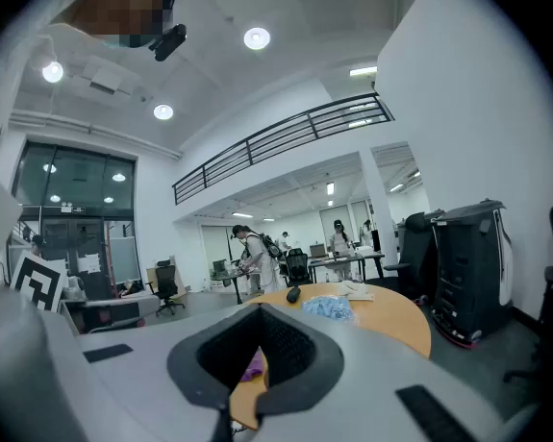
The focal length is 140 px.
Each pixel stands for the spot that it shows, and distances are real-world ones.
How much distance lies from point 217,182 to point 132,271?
326.4cm

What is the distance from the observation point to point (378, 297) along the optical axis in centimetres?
61.2

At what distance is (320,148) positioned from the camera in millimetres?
2448

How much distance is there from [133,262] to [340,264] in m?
4.888

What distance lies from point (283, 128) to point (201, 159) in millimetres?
2482

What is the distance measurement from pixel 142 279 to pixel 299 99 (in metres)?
5.914

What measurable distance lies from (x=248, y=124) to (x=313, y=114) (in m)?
1.598

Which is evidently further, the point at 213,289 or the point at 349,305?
the point at 213,289

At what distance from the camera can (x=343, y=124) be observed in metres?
2.495

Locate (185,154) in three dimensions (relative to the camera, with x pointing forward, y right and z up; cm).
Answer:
(406.6, -296.4, 227.7)

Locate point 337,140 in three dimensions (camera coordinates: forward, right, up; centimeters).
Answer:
(234.5, 108.2, 142.0)

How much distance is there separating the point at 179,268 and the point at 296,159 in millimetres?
4307

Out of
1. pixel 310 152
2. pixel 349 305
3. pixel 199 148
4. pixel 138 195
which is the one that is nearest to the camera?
pixel 349 305

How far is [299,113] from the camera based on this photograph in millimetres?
2731

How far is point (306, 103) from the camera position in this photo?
2860 millimetres

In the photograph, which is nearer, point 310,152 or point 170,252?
point 310,152

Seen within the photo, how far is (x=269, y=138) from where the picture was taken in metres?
3.021

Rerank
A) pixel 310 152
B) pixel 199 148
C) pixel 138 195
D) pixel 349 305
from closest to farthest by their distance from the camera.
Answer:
pixel 349 305 → pixel 310 152 → pixel 138 195 → pixel 199 148

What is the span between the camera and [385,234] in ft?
6.860

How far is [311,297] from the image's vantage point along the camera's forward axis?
0.814 meters

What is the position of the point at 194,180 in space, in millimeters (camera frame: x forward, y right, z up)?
(3758, -2335, 1220)

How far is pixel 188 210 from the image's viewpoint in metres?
3.645
